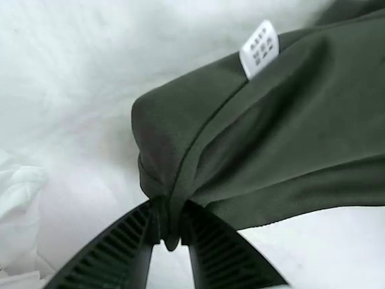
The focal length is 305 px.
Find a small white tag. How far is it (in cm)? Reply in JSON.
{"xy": [259, 49], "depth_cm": 13.3}
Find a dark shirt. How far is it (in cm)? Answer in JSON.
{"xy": [296, 135], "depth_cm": 15.4}
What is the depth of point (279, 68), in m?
0.138
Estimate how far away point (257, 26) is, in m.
0.144
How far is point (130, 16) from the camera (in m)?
0.139
